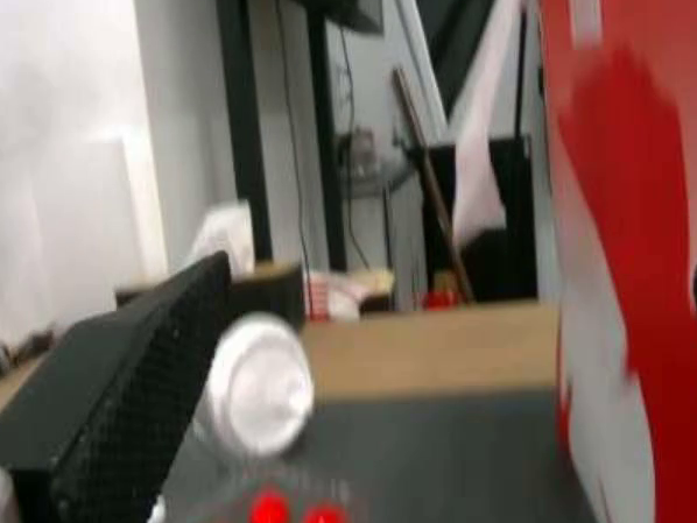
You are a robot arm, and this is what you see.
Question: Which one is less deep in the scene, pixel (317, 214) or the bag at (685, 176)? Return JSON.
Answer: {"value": "bag at (685, 176)"}

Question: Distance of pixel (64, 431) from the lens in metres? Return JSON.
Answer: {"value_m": 0.078}

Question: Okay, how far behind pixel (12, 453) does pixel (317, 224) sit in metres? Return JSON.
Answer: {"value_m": 1.379}

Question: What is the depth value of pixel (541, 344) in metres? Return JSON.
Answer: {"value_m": 0.636}

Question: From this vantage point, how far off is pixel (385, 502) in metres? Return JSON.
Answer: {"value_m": 0.417}

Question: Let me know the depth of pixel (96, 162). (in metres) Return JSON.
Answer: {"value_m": 0.849}

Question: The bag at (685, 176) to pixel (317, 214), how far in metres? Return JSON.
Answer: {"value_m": 1.291}

